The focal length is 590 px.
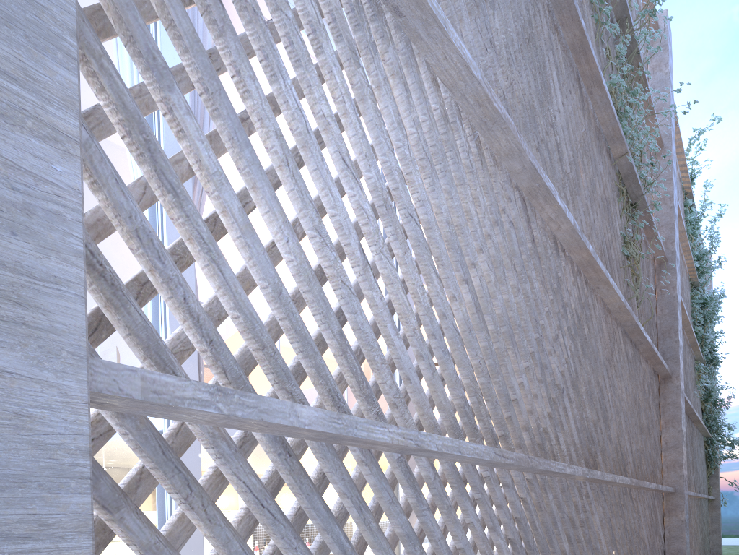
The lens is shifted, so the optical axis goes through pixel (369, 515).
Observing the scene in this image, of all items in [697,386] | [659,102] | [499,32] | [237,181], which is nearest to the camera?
[499,32]

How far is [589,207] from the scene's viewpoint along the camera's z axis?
2.46m

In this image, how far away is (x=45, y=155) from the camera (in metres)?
0.41

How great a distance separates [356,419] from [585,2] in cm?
285

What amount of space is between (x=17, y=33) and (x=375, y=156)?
88 centimetres

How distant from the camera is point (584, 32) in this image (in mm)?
2095

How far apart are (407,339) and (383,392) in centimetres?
22

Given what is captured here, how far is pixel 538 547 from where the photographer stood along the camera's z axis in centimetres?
183

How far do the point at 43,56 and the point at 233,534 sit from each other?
47 cm

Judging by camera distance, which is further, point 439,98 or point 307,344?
point 439,98

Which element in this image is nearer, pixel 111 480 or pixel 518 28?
pixel 111 480

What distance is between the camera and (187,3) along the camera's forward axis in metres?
0.78

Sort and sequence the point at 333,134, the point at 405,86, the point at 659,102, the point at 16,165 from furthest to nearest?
the point at 659,102, the point at 405,86, the point at 333,134, the point at 16,165

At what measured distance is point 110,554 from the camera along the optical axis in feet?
14.6

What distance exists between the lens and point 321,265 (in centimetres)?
94

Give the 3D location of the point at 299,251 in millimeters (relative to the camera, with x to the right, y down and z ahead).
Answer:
(-101, -382, 856)

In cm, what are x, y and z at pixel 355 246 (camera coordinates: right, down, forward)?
(-2, -45, 99)

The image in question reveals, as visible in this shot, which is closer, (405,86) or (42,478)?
(42,478)

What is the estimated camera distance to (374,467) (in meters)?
1.01

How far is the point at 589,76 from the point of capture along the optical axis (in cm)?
231

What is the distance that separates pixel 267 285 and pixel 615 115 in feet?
8.30

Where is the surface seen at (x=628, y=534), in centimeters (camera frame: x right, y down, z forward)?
(133, 9, 304)

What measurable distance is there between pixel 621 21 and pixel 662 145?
126cm
